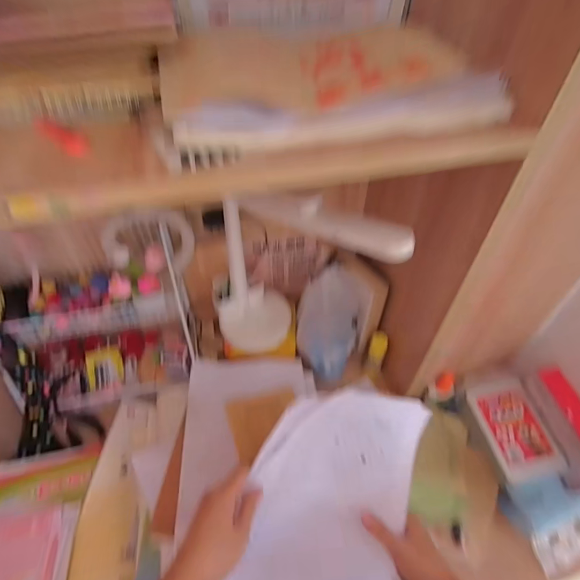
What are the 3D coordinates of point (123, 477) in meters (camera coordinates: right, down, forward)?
(-0.253, 0.285, 0.564)

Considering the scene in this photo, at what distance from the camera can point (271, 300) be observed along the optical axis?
2.438 ft

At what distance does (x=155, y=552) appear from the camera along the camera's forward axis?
1.591 feet

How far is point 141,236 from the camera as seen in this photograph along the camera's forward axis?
1.973 ft

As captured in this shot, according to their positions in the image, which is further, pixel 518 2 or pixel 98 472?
pixel 98 472

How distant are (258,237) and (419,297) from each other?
11.77 inches

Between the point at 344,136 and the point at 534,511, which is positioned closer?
the point at 344,136

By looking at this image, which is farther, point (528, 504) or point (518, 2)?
point (528, 504)

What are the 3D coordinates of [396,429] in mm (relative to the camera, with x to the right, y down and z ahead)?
(139, 181, 484)

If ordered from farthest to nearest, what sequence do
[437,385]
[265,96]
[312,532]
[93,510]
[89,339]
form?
[89,339] > [437,385] > [93,510] > [312,532] > [265,96]

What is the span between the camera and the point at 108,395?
68.7 cm

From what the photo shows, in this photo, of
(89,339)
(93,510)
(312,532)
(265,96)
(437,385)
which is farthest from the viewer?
(89,339)

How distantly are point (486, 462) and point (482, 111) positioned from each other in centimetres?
55.8

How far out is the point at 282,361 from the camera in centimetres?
70.6

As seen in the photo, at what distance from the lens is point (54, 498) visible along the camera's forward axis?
0.527 meters

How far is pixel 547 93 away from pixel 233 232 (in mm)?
422

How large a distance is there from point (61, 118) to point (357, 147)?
0.862 ft

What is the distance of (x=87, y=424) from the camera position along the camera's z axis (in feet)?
2.176

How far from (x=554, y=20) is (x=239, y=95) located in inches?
10.00

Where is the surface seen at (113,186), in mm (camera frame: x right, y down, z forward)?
(-124, -73, 262)

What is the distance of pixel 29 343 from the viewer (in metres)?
0.583

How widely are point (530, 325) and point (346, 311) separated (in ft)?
0.961

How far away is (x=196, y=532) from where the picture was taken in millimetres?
377
